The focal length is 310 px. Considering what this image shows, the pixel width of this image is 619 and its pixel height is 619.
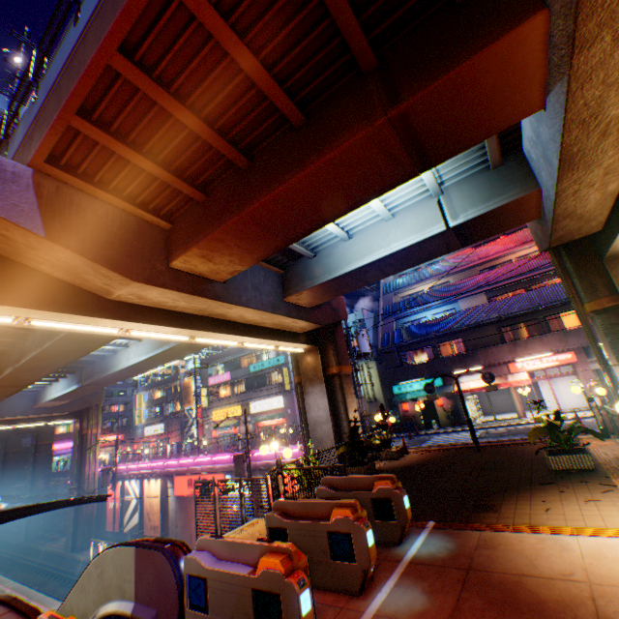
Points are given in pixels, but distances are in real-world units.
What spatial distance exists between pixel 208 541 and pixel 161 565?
1209mm

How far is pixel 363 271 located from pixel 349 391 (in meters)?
7.85

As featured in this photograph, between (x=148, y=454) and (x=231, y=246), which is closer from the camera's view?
(x=231, y=246)

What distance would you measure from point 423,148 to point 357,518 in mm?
7247

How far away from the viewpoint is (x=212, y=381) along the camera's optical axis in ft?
140

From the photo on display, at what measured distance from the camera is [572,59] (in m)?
4.38

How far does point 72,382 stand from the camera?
85.1 ft

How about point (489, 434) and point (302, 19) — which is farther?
point (489, 434)

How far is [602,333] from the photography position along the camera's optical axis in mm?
11211

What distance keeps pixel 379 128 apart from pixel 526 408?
100ft

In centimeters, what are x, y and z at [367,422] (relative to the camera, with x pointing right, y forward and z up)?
(363, 1952, -710)

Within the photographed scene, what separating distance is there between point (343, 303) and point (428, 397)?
700 centimetres

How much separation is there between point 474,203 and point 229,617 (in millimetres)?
11220

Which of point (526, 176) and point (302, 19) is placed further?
point (526, 176)

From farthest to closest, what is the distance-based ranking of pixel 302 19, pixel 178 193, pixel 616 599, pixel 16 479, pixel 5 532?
pixel 16 479, pixel 5 532, pixel 178 193, pixel 302 19, pixel 616 599

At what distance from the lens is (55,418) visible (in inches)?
1271

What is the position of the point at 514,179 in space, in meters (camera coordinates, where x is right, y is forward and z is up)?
(6.11, 9.25, 3.89)

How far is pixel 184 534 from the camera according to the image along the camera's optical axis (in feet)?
83.0

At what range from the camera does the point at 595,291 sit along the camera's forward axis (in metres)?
11.3

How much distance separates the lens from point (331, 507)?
5438 millimetres

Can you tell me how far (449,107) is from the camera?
5.79 metres

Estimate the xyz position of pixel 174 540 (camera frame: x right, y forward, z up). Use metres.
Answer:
(-2.38, 5.46, -4.07)

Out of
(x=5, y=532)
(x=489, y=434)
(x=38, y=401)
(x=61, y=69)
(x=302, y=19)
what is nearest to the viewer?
(x=302, y=19)
